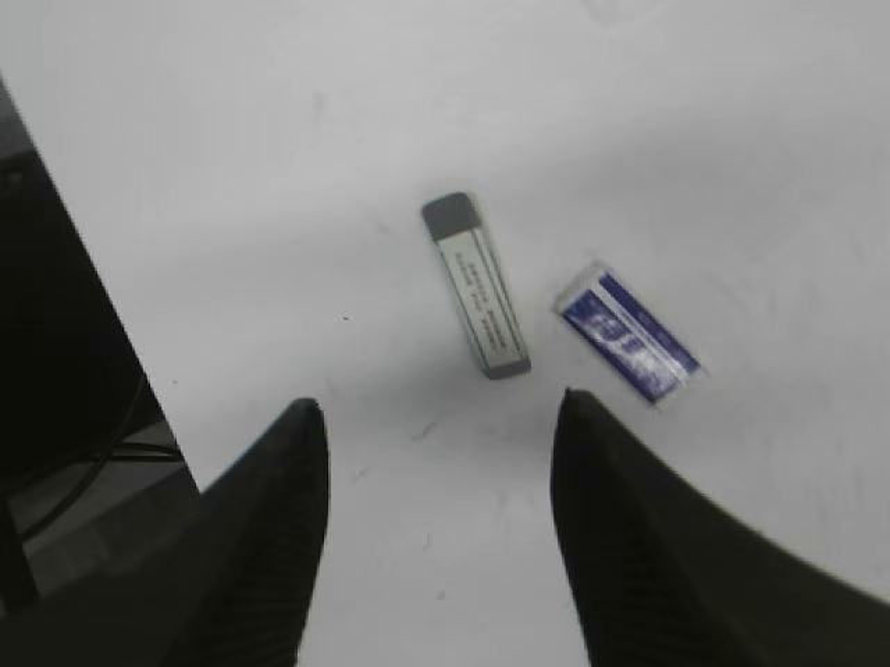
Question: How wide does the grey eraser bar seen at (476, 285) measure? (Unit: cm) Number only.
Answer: 1.7

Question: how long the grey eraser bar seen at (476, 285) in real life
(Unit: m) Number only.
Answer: 0.064

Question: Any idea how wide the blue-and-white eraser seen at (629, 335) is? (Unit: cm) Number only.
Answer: 2.0

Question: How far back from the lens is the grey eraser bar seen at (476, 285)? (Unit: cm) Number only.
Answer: 21.5

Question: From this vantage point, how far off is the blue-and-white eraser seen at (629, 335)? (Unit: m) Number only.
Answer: 0.214

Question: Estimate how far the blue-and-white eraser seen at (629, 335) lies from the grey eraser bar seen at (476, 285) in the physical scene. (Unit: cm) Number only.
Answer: 5.0

